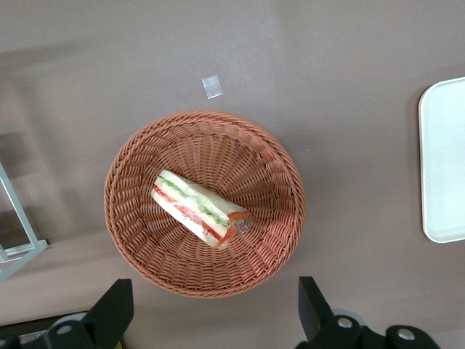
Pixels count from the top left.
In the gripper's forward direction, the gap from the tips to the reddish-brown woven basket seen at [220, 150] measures twenty-eight centimetres.
